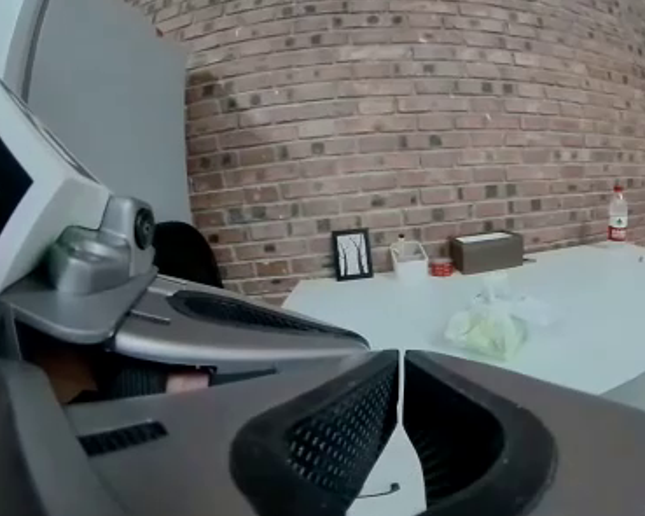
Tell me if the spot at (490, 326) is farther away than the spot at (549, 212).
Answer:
No
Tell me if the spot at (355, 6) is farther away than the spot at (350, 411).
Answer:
Yes
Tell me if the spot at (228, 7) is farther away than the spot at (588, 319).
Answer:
Yes
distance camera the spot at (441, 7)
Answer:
57.5 cm
